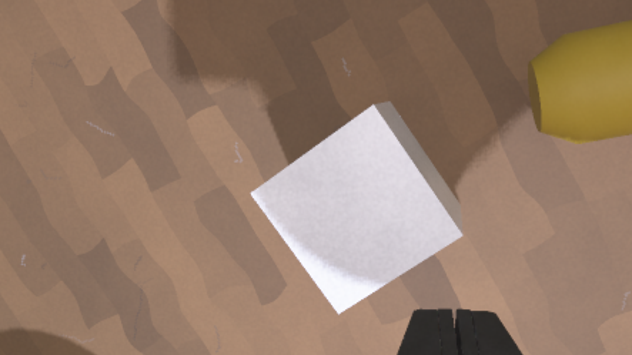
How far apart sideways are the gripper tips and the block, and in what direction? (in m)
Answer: left: 0.017 meters
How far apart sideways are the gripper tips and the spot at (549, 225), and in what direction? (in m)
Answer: right: 0.025 meters
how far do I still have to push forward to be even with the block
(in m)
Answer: 0.015 meters
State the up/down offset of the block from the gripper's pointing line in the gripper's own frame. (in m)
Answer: up: 0.015 meters
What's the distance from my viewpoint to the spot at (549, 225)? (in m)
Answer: 0.132 meters
